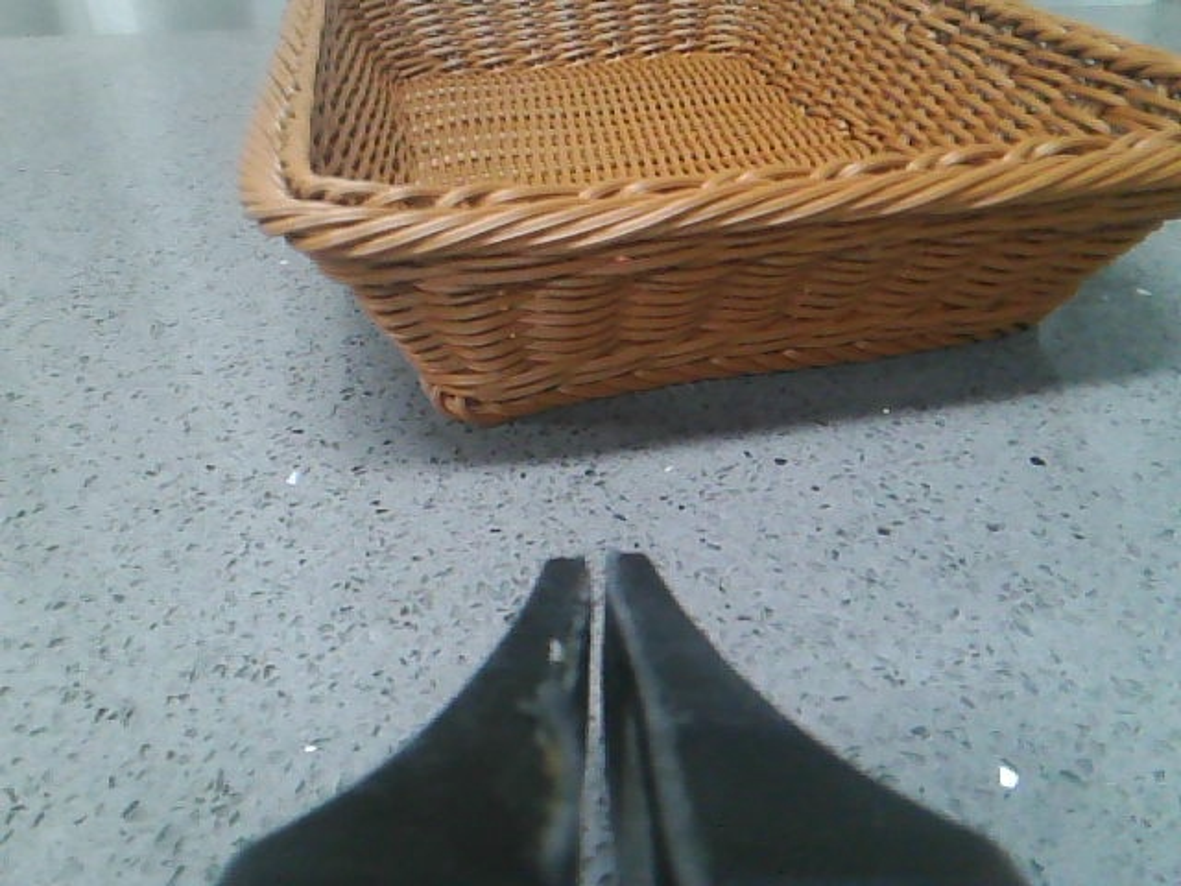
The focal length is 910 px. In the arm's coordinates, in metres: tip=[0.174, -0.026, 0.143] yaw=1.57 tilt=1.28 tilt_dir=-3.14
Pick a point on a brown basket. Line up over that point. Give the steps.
Brown basket: at (702, 277)
Where the gripper would land: (580, 820)
Offset right in the image ≈ 0.023 m
Offset up in the image ≈ 0.094 m
Image right, in the arm's axes = (cos(yaw), sin(yaw)) = (cos(1.57), sin(1.57)) = (0.001, 1.000)
Image up, in the arm's axes = (-sin(yaw), cos(yaw)) = (-1.000, 0.001)
Move = offset right × image right + offset up × image up = 0.023 × (0.001, 1.000) + 0.094 × (-1.000, 0.001) = (-0.094, 0.023) m
New position = tip + move = (0.174, -0.026) + (-0.094, 0.023) = (0.080, -0.003) m
Distance to move = √((-0.094)² + 0.023²) = 0.097 m
Lined up before moving (within 0.02 m)? 0.097 ≥ 0.02, so no
